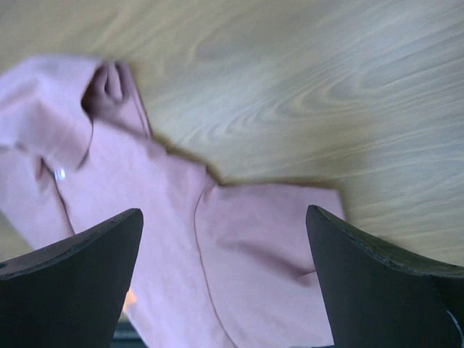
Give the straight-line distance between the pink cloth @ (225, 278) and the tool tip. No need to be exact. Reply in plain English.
approx 164 millimetres
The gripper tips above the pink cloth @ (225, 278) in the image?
yes
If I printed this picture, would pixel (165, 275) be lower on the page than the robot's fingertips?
yes
